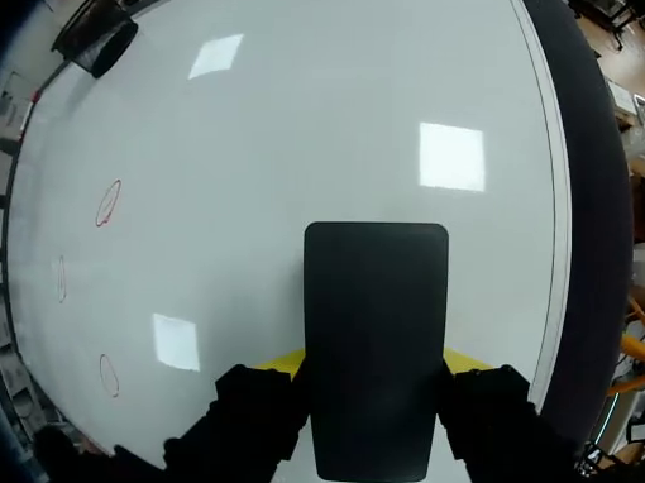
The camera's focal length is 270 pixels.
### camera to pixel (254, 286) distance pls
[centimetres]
Approximately 14.4 centimetres.

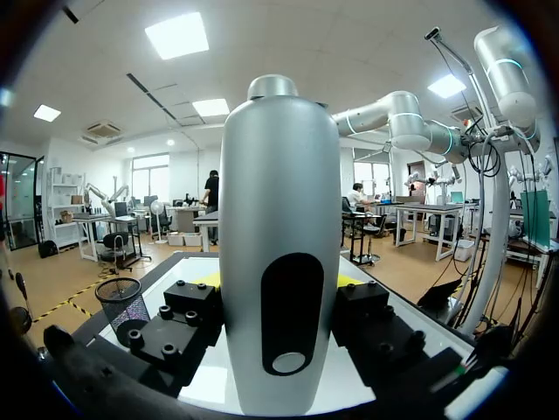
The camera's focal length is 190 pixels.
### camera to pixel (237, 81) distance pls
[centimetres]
Approximately 217.2 centimetres.

